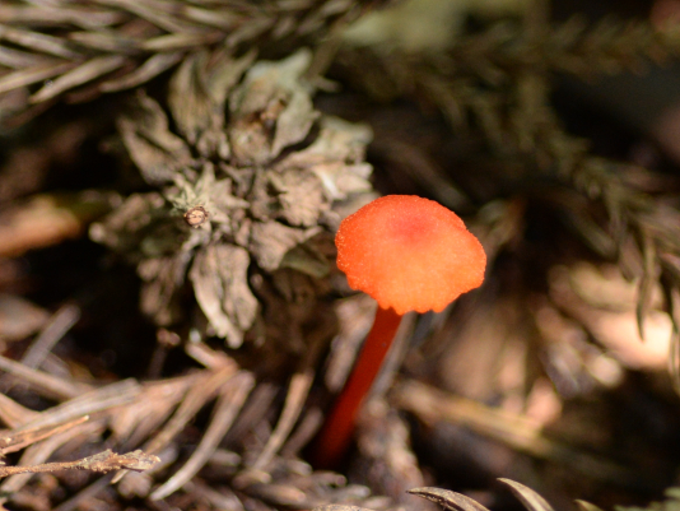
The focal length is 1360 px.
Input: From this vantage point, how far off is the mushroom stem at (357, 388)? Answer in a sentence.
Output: The camera is 111 mm from the mushroom stem at (357, 388).
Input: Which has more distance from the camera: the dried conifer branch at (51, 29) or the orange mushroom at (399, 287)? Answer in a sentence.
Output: The dried conifer branch is the farther one.
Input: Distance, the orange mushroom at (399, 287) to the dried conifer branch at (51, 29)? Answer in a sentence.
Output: I'd say 44 mm.
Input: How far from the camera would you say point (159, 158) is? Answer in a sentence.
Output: I'd say 113 mm.
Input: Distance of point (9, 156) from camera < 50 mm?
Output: no
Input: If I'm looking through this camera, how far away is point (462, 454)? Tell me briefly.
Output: Depth: 120 mm.
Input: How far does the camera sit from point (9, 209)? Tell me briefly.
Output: About 123 mm.
